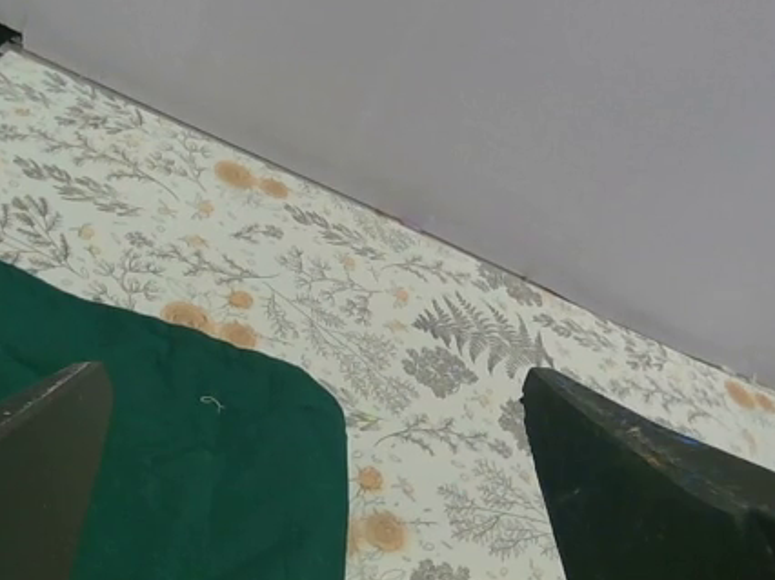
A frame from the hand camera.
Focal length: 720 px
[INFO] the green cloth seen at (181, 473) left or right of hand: Left
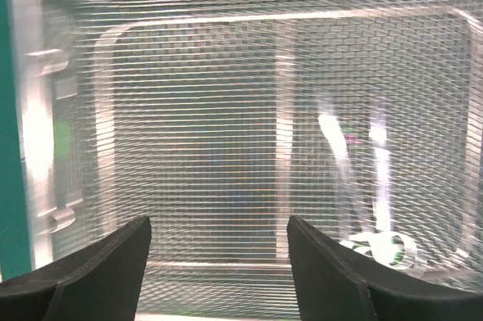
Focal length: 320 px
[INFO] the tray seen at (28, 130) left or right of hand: Left
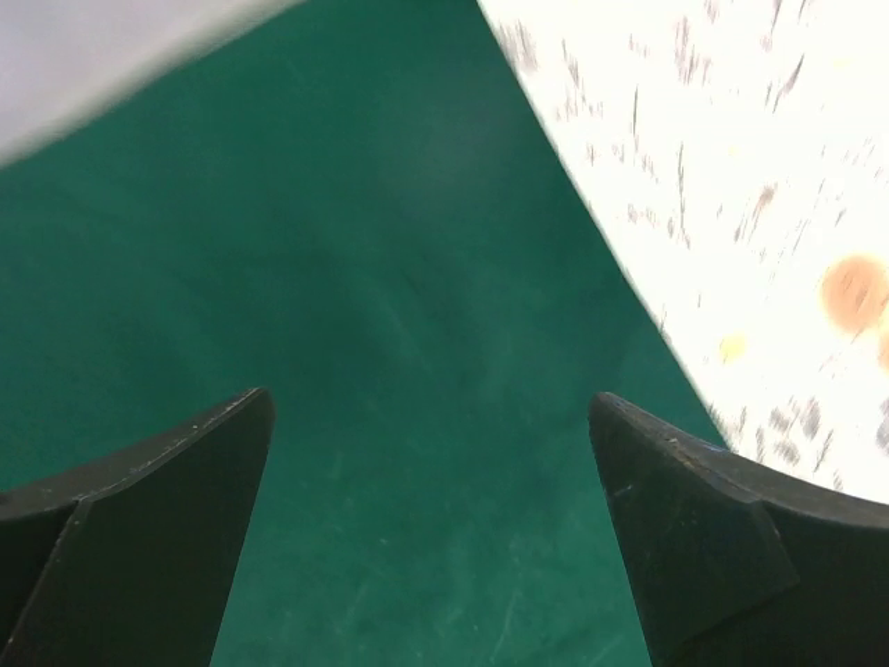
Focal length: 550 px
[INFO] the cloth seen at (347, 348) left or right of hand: Left
